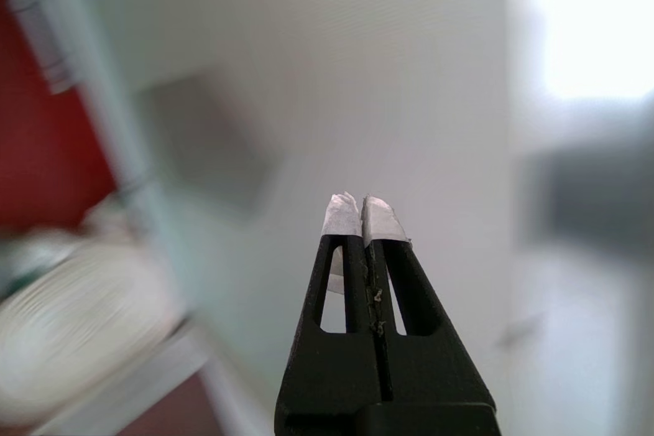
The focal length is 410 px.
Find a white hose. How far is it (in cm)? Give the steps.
Pixel: (69, 323)
Endpoints: (29, 285), (96, 383)
Span in the image = sqrt((96 - 29)^2 + (383 - 285)^2) = 119 px
Physical span: about 17.4 cm
Depth = focal length * physical span / span in the image = 410 * 17.4 / 119 = 59.9 cm
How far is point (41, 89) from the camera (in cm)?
60.1
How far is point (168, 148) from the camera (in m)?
0.526
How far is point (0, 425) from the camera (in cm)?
56.9
